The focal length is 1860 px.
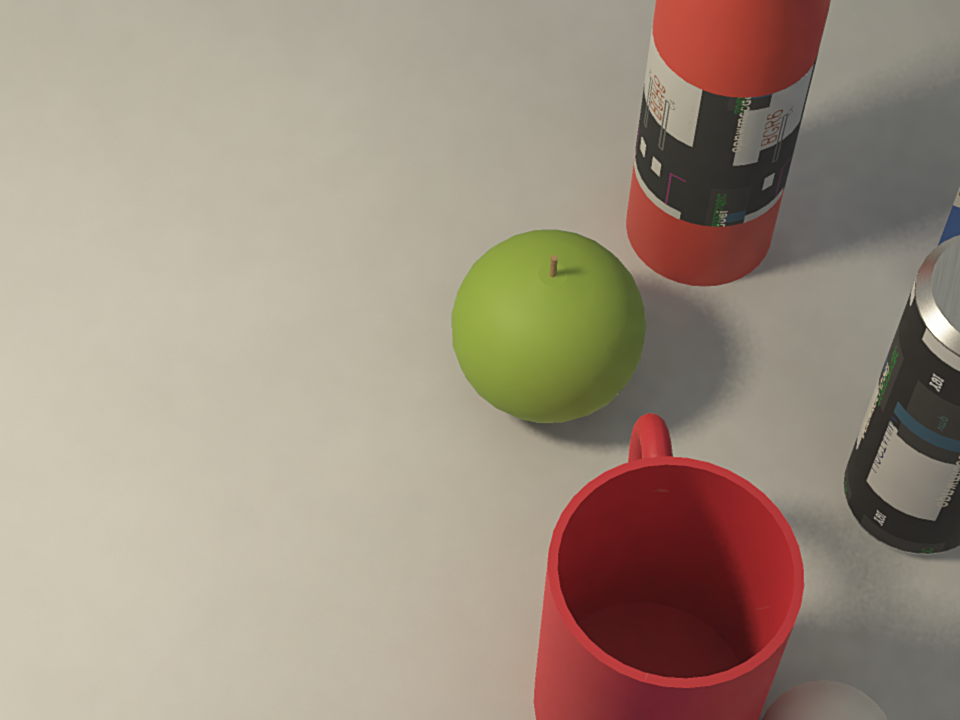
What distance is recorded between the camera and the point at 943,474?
0.631 m

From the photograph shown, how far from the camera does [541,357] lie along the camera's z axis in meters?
0.662

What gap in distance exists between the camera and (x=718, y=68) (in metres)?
0.641

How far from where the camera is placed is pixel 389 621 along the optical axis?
26.23 inches

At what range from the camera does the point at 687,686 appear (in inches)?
21.39

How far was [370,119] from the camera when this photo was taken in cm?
79.2

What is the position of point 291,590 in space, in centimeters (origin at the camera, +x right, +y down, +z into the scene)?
(-6.8, 8.3, 67.2)

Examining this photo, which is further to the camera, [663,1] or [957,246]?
[663,1]

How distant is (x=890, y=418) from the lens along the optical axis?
0.630 metres

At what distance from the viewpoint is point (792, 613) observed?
21.91 inches

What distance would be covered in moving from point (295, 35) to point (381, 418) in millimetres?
200

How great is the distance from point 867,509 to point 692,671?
88mm

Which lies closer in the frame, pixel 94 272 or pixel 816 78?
pixel 94 272

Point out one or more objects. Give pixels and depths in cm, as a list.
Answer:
- mug (665, 592): 65.8 cm

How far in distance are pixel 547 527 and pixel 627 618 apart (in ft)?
0.156

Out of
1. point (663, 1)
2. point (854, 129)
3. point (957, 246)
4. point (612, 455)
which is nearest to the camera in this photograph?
point (957, 246)

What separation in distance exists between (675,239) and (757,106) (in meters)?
0.085

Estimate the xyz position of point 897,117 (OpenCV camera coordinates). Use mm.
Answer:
(179, -104, 797)
